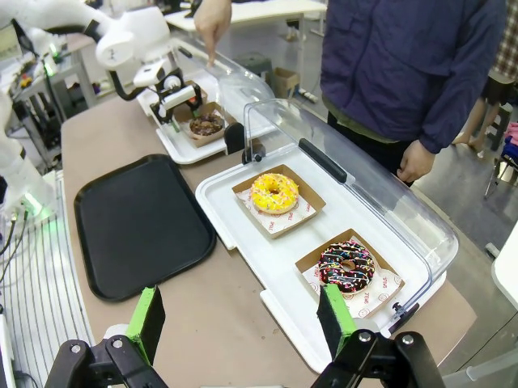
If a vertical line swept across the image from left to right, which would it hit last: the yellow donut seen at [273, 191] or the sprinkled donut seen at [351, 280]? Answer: the sprinkled donut
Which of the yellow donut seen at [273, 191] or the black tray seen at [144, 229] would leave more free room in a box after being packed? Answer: the yellow donut
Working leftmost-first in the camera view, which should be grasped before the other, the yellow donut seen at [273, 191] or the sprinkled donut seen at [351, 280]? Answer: the yellow donut
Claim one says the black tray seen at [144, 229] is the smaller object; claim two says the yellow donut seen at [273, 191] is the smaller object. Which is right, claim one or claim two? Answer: claim two
